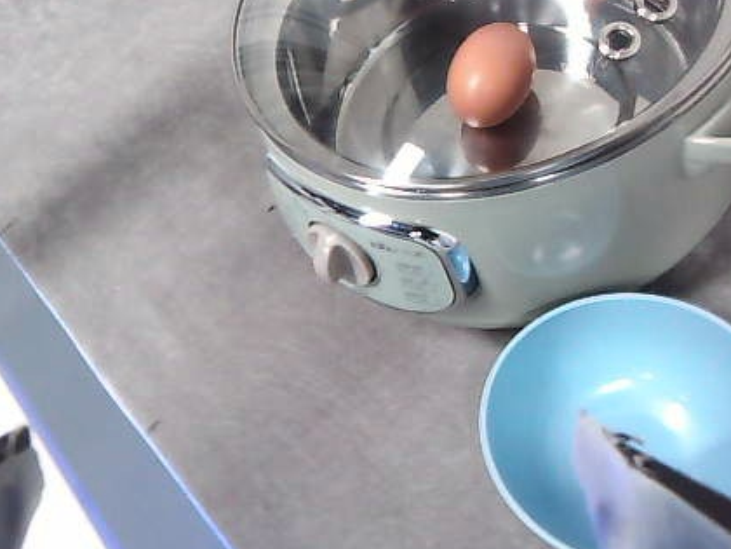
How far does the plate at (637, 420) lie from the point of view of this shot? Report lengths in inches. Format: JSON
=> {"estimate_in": 14.8}
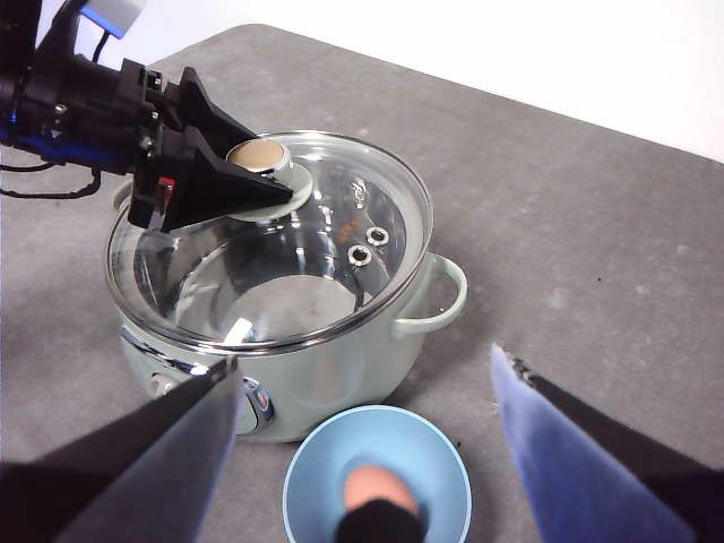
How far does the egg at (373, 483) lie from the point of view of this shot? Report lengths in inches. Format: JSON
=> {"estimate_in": 13.7}
